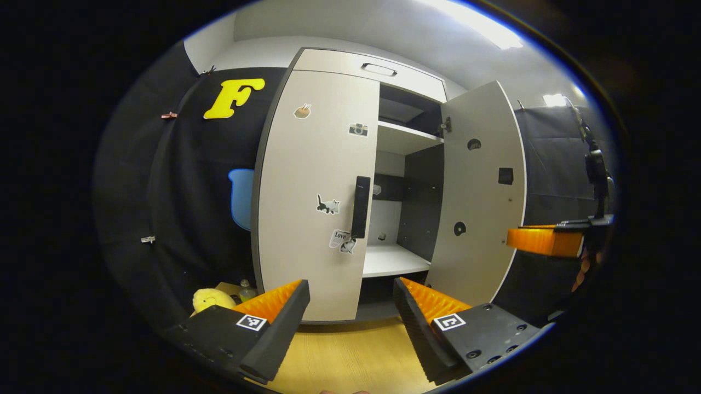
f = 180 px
Query: quick check: point (346,200) or point (398,192) closer to cam?
Result: point (346,200)
Query: Give an estimate of the distance between point (257,312) and point (246,112). Report lengths in m. Leave out the unit.
Result: 0.925
Query: How far into the scene is point (345,71), counting from the camera in m? Leave out the unit.
Result: 0.374
Query: What's the range from the camera to point (257,312) in m? Leave out the unit.
Result: 0.080
Query: Distance of point (246,112) from the lens in m? Leave out the unit.
Result: 0.651
Query: How far away does point (448,248) sit from the point where this was shot in m? Leave out the unit.
Result: 0.423
Query: How far away does point (308,312) sit from the point where this was shot in m? Leave out the unit.
Result: 0.395
